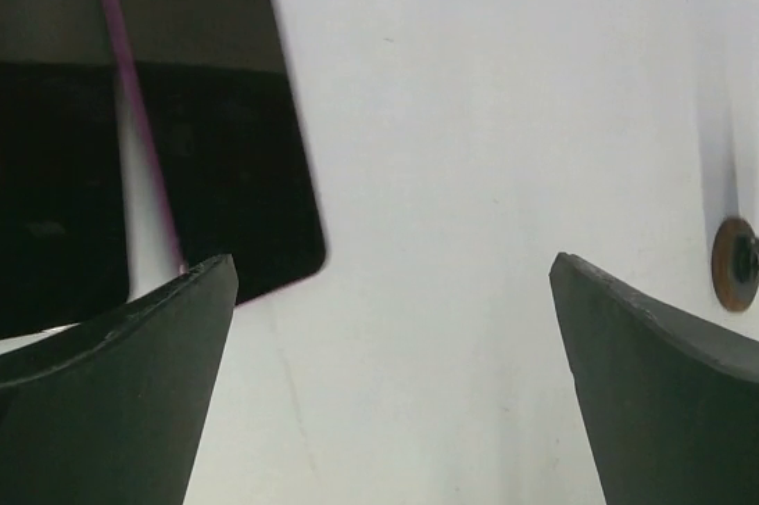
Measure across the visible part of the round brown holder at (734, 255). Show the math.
Physical size ≈ 9.1 cm
Edge pixels: (735, 217), (735, 311)
Apparent size = 311 - 217 = 94 px
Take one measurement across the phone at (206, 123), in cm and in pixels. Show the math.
Physical size ≈ 6.6 cm
Edge pixels: (149, 137), (295, 103)
Apparent size = sqrt((295 - 149)^2 + (137 - 103)^2) = 150 px
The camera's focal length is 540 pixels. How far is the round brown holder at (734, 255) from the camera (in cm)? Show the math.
Depth = focal length * physical size / apparent size = 540 * 9.1 / 94 = 52.3 cm
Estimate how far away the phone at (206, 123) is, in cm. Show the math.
Depth = focal length * physical size / apparent size = 540 * 6.6 / 150 = 23.8 cm
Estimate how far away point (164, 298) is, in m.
0.108
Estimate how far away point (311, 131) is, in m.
0.264
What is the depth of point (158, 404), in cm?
10.1
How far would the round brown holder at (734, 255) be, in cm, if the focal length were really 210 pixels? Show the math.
Depth = focal length * physical size / apparent size = 210 * 9.1 / 94 = 20.3 cm
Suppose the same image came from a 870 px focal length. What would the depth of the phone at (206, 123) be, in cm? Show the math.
Depth = focal length * physical size / apparent size = 870 * 6.6 / 150 = 38.3 cm
